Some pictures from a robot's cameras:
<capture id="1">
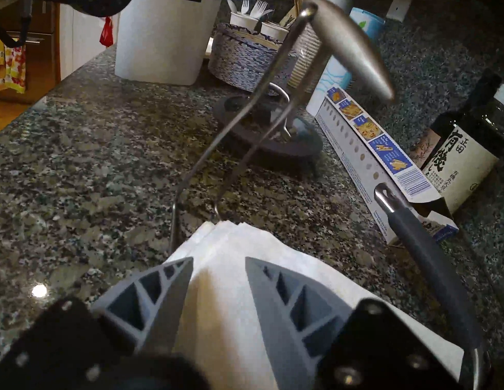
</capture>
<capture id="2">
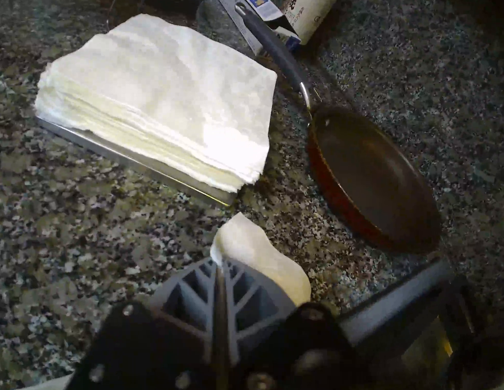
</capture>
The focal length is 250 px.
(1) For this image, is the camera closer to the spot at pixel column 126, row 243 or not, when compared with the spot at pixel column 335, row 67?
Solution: Yes
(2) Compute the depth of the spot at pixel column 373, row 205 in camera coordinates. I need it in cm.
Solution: 29.8
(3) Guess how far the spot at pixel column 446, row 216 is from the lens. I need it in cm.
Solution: 36.8
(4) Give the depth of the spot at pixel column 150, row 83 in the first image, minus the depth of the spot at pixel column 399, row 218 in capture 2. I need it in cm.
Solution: 8.1
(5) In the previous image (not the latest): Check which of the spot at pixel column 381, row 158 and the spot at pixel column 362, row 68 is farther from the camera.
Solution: spot at pixel column 381, row 158
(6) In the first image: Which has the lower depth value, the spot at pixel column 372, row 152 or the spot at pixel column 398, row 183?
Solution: spot at pixel column 398, row 183
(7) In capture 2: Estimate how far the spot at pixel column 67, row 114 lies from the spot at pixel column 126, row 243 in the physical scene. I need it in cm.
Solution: 10.1
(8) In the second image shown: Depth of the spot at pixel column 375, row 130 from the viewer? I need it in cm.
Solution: 36.5
